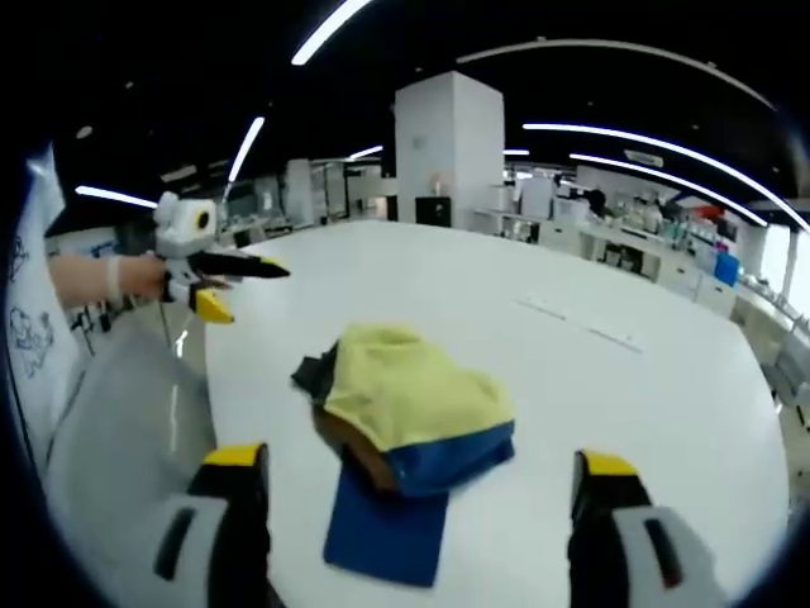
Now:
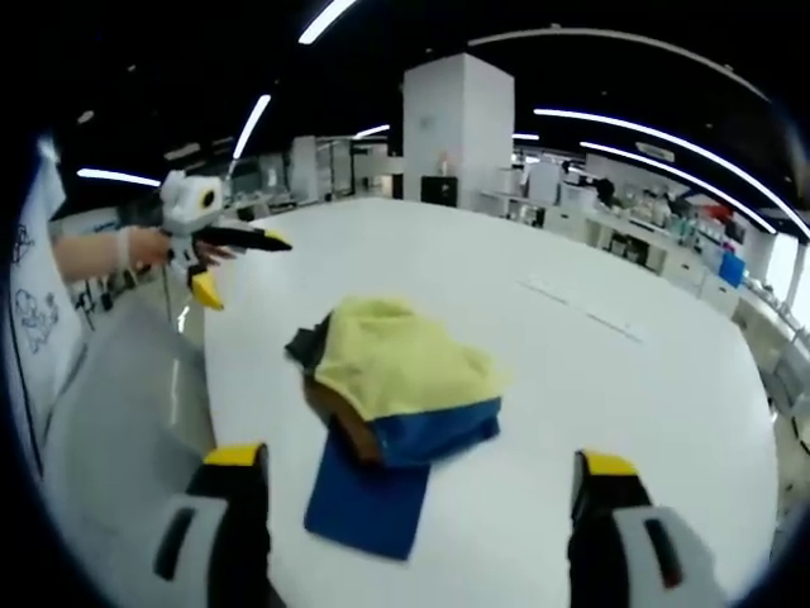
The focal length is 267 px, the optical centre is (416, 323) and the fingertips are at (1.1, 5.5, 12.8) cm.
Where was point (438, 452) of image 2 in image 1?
[455, 479]
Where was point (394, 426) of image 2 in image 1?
[410, 455]
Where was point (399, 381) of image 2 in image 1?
[410, 409]
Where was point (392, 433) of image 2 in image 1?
[409, 463]
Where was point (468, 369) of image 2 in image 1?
[480, 394]
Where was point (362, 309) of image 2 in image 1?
[368, 336]
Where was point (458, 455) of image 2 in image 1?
[474, 480]
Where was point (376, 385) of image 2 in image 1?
[388, 414]
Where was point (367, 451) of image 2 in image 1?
[383, 480]
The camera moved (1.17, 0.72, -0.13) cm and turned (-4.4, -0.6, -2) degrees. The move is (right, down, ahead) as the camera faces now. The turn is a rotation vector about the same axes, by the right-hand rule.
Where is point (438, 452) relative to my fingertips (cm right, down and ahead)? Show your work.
In image 1: (455, 479)
Lens distortion: too large to triangulate
Depth ≈ 20.8 cm
Right of the camera ≈ 1.9 cm
Down from the camera ≈ 11.0 cm
From the fingertips = (right, down, depth) - fingertips = (1.9, 11.0, 20.8) - (1.1, 5.5, 12.8) = (0.8, 5.5, 8.0) cm
If I closed now, would that point be between the fingertips? no
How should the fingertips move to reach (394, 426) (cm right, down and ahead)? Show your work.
In image 1: (410, 455)
Lens distortion: small
With the camera's turn undone = (410, 455) rotated by (4.4, 0.6, 2) degrees = (409, 430)
Disparity in x = 409 - 394 = 15 px
Pixels from centre = 409 - 416 = -7 px
Depth = (focal length × move right - pixels from centre × move ahead) / disparity = (267 × 1.17 - (-7) × (-0.13)) / 15 = (312.39 - 0.91) / 15 = 311.48 / 15 = 20.8 cm
Right of the camera ≈ -1.8 cm
Down from the camera ≈ 8.4 cm
From the fingertips = (right, down, depth) - fingertips = (-1.8, 8.4, 20.8) - (1.1, 5.5, 12.8) = (-2.9, 2.9, 8.0) cm
If I closed now, would that point be between the fingertips? no
